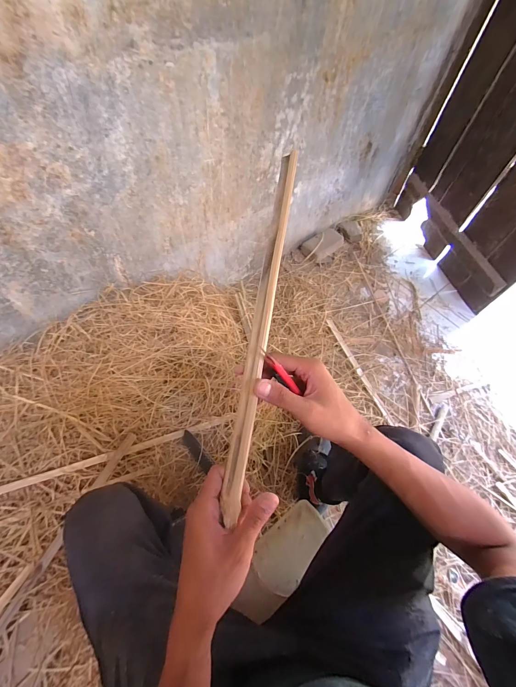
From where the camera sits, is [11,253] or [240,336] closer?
[11,253]

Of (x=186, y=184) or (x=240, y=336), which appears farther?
(x=240, y=336)

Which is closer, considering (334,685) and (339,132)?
(334,685)

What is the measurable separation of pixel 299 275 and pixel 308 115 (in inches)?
22.99

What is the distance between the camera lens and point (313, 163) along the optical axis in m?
1.083

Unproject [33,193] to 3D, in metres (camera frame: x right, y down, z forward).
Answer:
(-0.468, -0.313, 0.603)

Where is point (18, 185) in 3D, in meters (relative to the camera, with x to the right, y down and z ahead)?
(-0.478, -0.317, 0.577)

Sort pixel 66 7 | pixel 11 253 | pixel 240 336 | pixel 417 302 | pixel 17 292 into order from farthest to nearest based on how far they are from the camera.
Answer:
pixel 417 302 > pixel 240 336 > pixel 17 292 > pixel 11 253 > pixel 66 7

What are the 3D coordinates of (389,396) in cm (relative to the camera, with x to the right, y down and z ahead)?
(47.5, 19.0, 104.6)

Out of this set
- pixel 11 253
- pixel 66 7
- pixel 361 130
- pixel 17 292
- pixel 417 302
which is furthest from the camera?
pixel 417 302

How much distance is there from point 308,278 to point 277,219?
0.997 m

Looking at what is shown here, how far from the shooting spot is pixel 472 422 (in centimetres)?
101.8

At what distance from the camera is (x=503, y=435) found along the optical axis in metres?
0.991

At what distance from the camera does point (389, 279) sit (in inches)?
53.32

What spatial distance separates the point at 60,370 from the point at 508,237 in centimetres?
161.0

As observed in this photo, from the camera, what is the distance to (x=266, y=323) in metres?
0.323

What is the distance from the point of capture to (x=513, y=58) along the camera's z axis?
980mm

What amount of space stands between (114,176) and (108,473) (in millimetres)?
752

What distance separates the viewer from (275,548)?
2.011 feet

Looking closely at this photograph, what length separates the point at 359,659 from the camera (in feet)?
1.362

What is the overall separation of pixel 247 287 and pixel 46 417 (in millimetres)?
810

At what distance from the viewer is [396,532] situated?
1.496 feet

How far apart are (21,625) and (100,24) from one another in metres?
1.216
